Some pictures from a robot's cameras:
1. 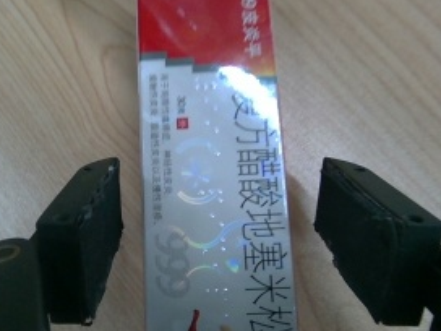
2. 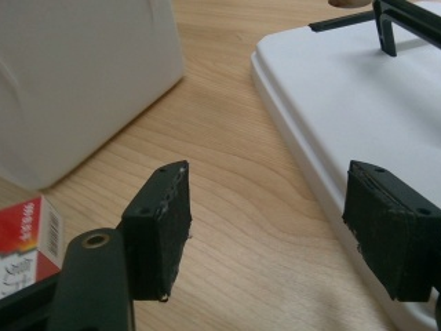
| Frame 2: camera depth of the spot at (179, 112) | 24 cm |
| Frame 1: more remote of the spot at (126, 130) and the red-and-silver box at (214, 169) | The spot at (126, 130) |
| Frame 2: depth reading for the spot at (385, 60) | 19 cm |
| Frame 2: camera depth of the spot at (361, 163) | 9 cm |
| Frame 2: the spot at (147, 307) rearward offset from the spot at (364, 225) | 6 cm |
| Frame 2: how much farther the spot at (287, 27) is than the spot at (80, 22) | 15 cm |
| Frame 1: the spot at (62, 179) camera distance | 12 cm |
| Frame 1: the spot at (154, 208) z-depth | 10 cm |
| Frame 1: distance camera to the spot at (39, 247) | 6 cm |
